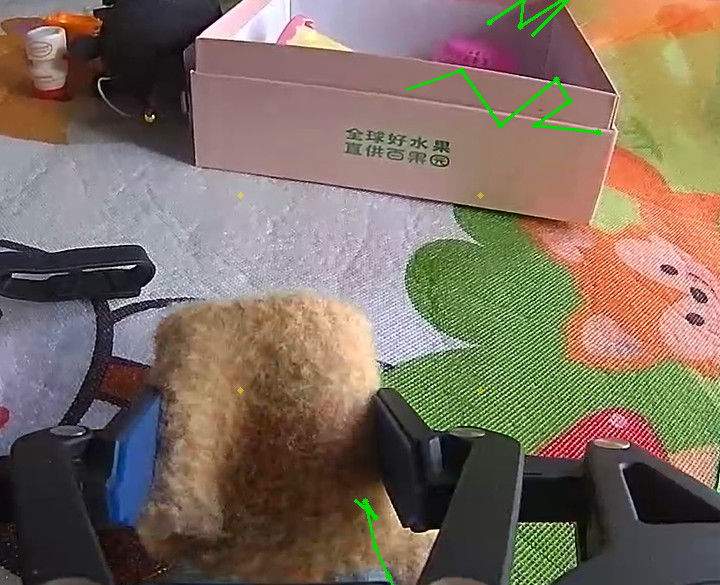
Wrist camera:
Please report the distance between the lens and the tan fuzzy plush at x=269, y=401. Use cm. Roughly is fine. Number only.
14
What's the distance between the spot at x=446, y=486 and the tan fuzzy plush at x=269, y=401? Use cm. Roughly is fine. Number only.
5
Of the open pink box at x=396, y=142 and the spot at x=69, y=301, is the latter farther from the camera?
Nope
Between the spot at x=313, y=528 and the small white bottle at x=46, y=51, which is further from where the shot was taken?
small white bottle at x=46, y=51
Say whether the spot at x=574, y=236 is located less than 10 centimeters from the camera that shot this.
Nope
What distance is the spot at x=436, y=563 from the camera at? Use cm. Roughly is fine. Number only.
7
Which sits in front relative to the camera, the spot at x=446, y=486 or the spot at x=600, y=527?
spot at x=600, y=527
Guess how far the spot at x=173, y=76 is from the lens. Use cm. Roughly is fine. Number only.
33
